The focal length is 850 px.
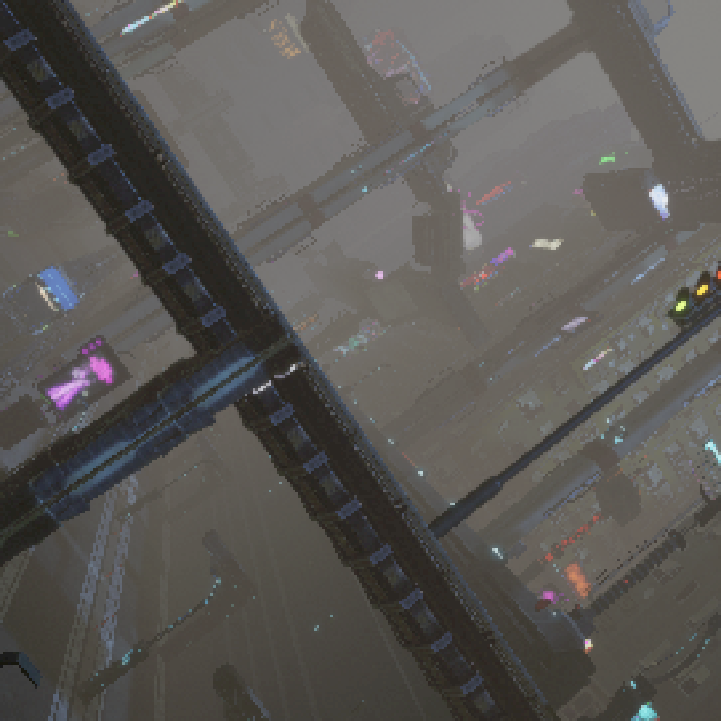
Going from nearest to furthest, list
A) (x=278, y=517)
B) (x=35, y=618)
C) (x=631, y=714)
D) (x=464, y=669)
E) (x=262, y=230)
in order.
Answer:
(x=464, y=669) → (x=631, y=714) → (x=35, y=618) → (x=278, y=517) → (x=262, y=230)

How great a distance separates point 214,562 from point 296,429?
2302 cm

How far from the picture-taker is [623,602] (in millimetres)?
40336

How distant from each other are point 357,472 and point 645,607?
84.3ft

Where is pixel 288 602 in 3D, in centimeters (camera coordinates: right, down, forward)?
(-294, 1034, 3951)

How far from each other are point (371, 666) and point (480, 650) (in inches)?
439

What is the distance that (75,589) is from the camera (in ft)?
120

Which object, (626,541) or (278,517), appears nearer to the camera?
(278,517)

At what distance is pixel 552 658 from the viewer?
26.8m

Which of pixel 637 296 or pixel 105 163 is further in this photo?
pixel 637 296

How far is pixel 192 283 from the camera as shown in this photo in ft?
60.1

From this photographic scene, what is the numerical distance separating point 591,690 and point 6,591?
25291 mm

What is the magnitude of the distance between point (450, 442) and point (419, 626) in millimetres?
51759

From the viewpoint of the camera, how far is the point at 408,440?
5909 cm

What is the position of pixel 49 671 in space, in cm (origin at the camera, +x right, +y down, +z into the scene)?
(-984, 976, 2999)

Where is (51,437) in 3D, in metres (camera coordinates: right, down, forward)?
(-14.56, 3.37, 43.08)

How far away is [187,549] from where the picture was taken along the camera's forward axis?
52.7 meters

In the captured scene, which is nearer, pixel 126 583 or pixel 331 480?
pixel 331 480

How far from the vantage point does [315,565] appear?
40.5 metres

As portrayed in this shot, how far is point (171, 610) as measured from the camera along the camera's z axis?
46.2 meters

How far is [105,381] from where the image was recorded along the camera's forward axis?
124 feet

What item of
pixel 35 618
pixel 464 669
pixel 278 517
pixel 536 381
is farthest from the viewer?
pixel 536 381

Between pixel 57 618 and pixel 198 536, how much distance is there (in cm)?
2061
